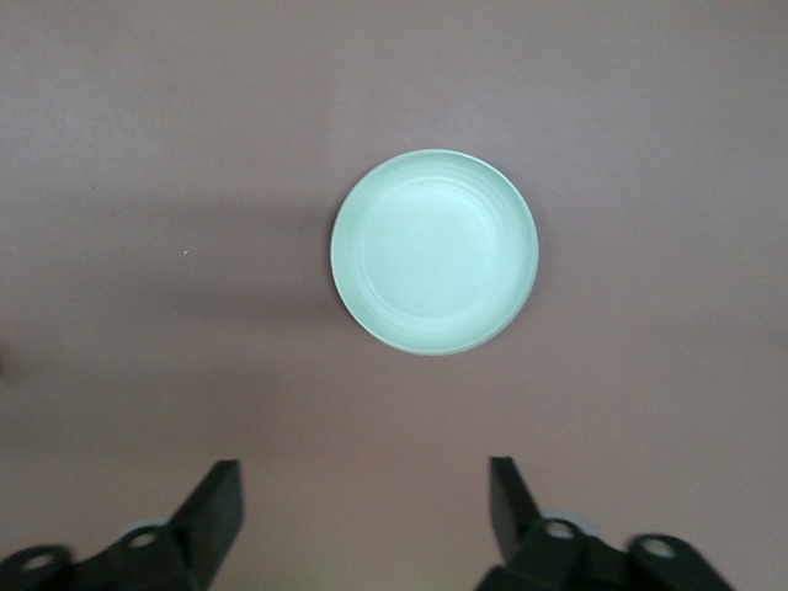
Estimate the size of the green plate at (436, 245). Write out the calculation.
True span ≈ 22.5 cm
Edge pixels: (331, 251), (537, 251)
Apparent span = 537 - 331 = 206 px
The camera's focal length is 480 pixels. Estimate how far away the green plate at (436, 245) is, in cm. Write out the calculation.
Depth = focal length · true span / apparent span = 480 · 22.5 / 206 = 52.4 cm
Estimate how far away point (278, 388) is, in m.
0.586
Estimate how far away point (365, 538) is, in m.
0.634
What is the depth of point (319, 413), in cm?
59.2
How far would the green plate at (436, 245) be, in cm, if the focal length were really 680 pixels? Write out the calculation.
Depth = focal length · true span / apparent span = 680 · 22.5 / 206 = 74.3 cm
